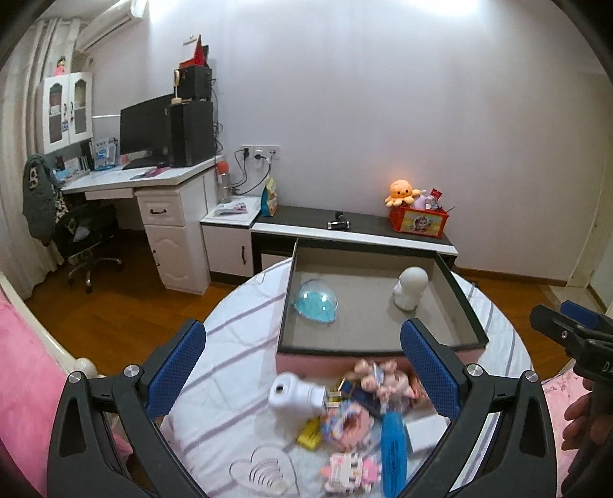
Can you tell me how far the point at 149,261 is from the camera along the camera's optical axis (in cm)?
159.4

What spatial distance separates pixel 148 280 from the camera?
4.623 feet

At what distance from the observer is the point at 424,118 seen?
1121 millimetres

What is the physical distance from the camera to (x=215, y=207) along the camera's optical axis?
1369 millimetres

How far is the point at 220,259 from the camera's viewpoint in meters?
1.371

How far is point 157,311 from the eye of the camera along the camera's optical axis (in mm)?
1197

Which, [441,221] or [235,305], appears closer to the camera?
[235,305]

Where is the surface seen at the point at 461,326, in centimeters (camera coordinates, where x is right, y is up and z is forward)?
(25.3, -11.8, 29.8)

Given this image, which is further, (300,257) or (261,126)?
(261,126)

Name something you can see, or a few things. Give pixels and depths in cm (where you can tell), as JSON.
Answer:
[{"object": "white camera-like toy", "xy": [295, 395], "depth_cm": 19.5}, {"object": "white round figurine", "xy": [411, 287], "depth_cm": 33.8}, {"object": "white desk", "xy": [153, 184], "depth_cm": 97.1}, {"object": "clear blue dome", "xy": [316, 301]}, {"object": "striped white cloth", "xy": [245, 337], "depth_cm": 30.6}]

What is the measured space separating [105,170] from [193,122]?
3.623ft

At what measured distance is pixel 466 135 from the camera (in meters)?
1.108

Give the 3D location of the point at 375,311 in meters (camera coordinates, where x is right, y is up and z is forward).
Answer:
(0.119, -0.095, 0.356)

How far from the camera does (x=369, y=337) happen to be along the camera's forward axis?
31.3 cm

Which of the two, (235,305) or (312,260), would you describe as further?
(312,260)

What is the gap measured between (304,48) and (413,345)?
1522 mm

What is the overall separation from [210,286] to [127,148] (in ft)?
3.955

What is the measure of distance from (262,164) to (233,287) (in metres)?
0.799
